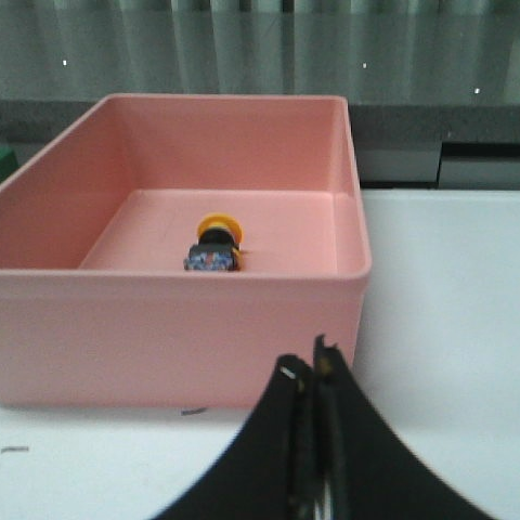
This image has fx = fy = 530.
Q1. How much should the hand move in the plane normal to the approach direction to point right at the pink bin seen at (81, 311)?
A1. left by 122 mm; down by 62 mm

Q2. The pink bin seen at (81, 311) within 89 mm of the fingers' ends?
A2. no

